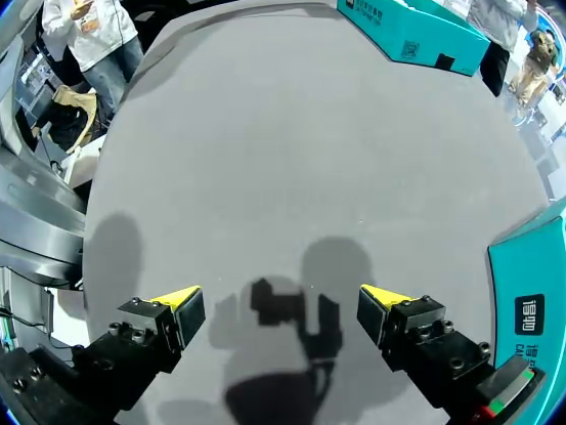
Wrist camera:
viewer distance to the surface at x=379, y=268 (centimeters): 21.3
distance camera to the surface at x=146, y=293 (centimeters): 21.8
front-most of the surface at x=353, y=322, the surface at x=122, y=228: surface at x=353, y=322
camera-to-surface at x=303, y=47 distance (centimeters): 35.7
the surface at x=197, y=174 distance to camera (centimeters): 26.6
sensor-to-surface at x=161, y=273 distance (centimeters): 22.5
